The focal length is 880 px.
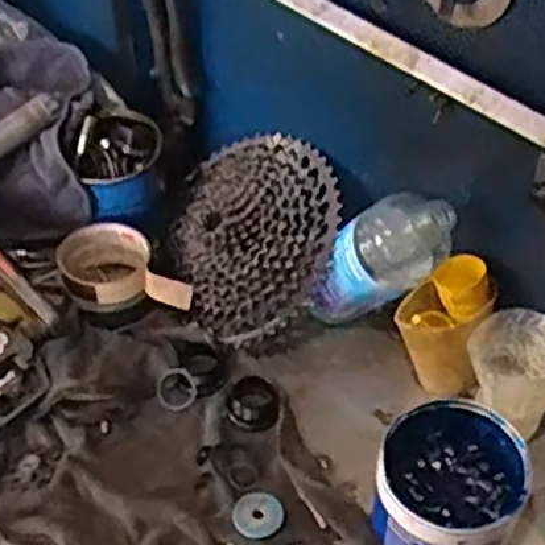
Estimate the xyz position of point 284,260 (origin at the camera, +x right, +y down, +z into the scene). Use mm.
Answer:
(10, -10, 739)

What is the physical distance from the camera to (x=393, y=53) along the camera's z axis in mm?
627

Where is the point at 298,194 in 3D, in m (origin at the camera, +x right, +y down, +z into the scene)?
(0.022, -0.066, 0.754)

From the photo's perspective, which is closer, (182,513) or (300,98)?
(182,513)

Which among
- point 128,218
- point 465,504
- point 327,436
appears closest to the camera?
point 465,504

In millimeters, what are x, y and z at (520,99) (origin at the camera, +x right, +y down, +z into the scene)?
(162, -113, 587)

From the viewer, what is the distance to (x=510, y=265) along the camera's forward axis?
650 millimetres

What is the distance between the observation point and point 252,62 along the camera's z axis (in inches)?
30.46

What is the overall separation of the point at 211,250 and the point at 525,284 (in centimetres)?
25.9

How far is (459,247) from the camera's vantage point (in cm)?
69.0

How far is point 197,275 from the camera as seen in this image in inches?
30.46

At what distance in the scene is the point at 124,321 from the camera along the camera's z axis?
0.777 meters

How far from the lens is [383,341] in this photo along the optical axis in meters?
0.776

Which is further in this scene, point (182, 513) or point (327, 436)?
point (327, 436)

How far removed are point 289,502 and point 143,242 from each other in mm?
289

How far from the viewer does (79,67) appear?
2.980 ft

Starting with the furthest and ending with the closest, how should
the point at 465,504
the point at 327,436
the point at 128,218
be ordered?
the point at 128,218 → the point at 327,436 → the point at 465,504

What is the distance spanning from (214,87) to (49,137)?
15.7cm

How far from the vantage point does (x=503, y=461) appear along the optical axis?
64.0 cm

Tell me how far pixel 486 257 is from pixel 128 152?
341 millimetres

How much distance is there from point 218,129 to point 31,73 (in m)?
0.219

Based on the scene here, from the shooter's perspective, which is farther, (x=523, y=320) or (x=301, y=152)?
(x=301, y=152)

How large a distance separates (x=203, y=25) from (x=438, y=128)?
0.243 metres
